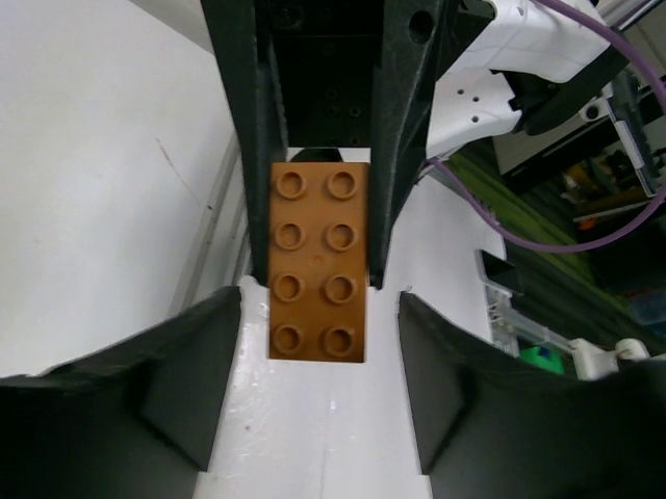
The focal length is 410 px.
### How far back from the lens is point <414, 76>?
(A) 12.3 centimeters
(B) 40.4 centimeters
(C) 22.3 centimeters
(A)

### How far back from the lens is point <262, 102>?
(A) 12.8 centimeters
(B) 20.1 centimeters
(A)

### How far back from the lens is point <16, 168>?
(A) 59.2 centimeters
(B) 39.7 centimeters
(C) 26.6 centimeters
(B)

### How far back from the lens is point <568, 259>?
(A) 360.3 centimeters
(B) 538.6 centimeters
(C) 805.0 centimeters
(A)

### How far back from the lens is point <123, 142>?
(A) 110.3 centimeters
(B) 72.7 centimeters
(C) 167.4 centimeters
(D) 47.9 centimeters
(D)

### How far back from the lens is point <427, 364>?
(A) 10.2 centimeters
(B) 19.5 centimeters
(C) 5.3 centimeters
(A)

